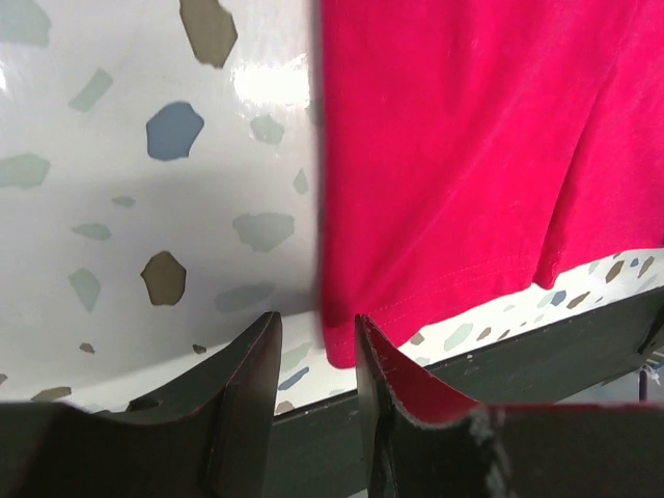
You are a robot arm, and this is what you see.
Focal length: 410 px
end effector tip to the red cloth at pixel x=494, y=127 distance (centimetres) = 9.0
